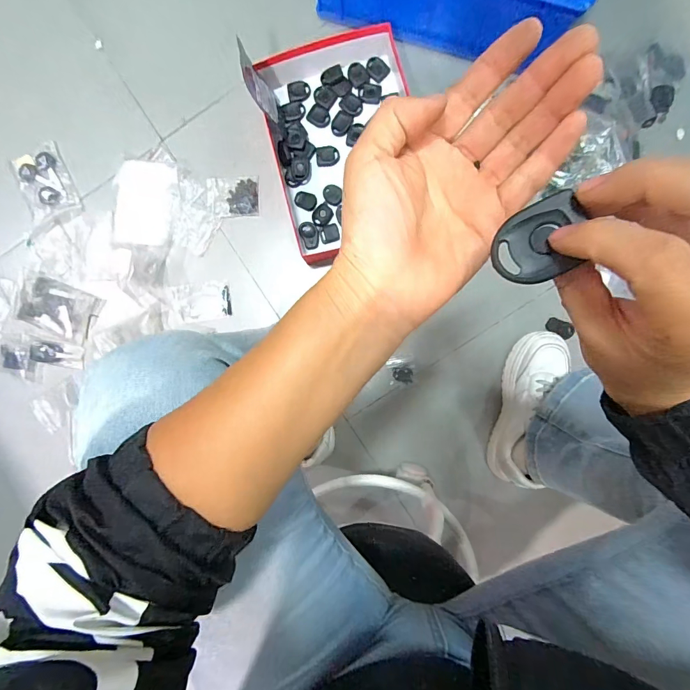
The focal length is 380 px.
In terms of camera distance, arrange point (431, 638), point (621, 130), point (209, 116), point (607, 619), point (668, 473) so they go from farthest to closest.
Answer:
point (209, 116), point (621, 130), point (431, 638), point (607, 619), point (668, 473)

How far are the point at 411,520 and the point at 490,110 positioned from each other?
2.069 ft

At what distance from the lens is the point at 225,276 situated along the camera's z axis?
668 mm

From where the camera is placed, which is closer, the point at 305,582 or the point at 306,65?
the point at 305,582

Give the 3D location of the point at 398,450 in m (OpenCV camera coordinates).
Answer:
(0.095, 0.185, 0.659)

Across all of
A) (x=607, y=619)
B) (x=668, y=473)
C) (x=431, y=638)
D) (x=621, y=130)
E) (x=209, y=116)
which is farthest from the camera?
(x=209, y=116)

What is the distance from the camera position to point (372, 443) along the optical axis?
66.3 centimetres

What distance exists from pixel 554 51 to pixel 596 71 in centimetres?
2.0

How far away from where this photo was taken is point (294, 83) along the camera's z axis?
642 millimetres

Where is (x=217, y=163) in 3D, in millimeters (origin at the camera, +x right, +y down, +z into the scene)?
(-225, -320, 661)

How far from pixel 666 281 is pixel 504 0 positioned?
65.3 centimetres

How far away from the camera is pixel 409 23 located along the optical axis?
61.0 centimetres

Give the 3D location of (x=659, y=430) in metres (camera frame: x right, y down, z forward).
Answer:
(0.150, 0.041, 0.180)

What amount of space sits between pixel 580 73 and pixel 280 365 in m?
0.18

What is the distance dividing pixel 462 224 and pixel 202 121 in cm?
65.1

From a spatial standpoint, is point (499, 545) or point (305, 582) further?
point (499, 545)

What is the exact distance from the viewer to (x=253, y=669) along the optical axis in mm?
272

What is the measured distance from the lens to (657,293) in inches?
4.85

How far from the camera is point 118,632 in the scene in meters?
0.15

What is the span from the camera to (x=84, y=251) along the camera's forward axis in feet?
2.19

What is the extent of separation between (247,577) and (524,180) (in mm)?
284

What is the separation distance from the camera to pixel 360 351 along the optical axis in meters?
0.18

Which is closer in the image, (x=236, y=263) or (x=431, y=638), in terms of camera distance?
(x=431, y=638)
